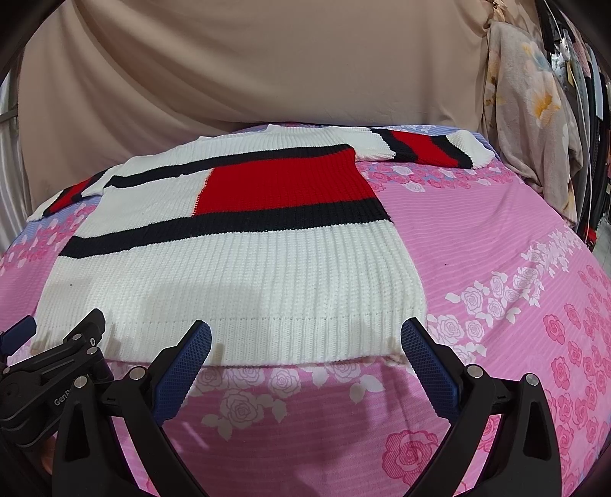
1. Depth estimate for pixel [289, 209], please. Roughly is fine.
24 centimetres
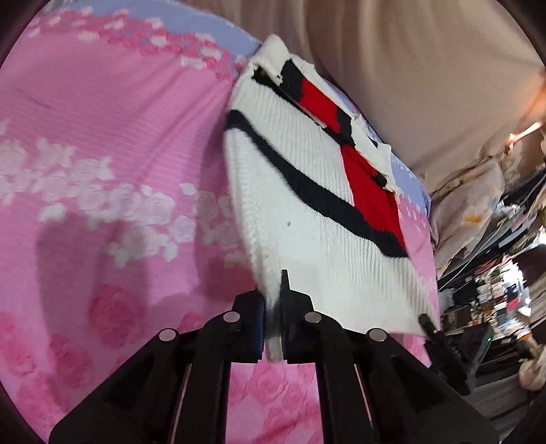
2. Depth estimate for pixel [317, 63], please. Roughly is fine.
49 centimetres
